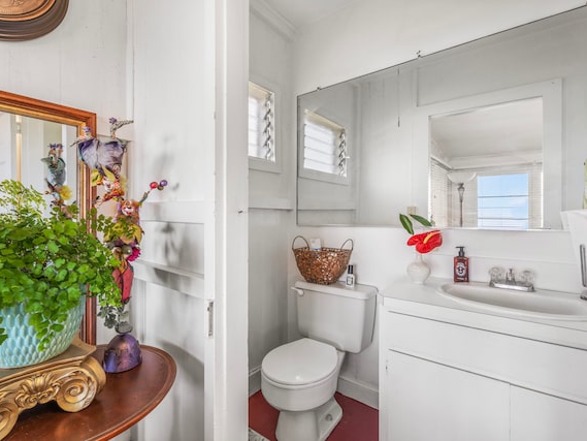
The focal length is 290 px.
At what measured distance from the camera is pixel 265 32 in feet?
6.68

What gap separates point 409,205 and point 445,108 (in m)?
0.57

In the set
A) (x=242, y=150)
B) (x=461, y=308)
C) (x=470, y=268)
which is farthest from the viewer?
(x=470, y=268)

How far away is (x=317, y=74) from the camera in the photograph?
214cm

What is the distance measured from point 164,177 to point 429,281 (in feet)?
4.59

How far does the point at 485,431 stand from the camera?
3.69ft

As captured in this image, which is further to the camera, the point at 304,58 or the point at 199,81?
the point at 304,58

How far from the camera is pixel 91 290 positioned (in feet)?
2.09

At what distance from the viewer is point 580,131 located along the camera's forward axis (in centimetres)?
133

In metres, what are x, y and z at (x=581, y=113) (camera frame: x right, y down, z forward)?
(1.27, -0.47, 1.32)

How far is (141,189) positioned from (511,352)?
5.18 ft

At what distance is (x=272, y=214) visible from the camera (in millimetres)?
2089

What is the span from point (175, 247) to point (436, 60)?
1.70 m

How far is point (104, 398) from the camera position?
77cm

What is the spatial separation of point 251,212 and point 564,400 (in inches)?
64.4

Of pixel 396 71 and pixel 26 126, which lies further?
pixel 396 71

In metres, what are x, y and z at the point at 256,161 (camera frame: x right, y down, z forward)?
(-0.25, -0.39, 1.96)

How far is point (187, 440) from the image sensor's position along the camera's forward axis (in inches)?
41.3

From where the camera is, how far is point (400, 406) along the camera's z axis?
1.31 metres

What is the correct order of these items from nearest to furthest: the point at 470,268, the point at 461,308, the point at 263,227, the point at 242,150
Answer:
the point at 242,150 < the point at 461,308 < the point at 470,268 < the point at 263,227

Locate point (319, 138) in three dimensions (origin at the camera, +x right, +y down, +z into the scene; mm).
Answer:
(188, -604, 2179)

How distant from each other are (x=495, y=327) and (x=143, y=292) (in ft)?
4.61

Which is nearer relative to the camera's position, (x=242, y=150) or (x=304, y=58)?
(x=242, y=150)
